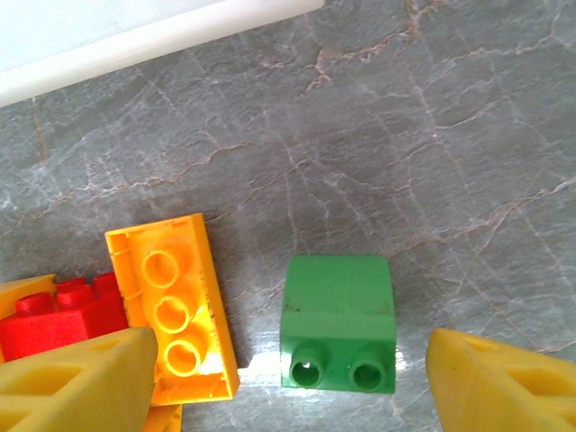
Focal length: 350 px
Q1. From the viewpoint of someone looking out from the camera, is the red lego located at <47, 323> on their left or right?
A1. left

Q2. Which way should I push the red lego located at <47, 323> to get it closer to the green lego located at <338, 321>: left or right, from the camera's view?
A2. right

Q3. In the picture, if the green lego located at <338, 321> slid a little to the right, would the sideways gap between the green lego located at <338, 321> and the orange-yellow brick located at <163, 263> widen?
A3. yes

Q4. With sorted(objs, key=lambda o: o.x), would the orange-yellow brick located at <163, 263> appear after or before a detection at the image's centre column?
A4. before

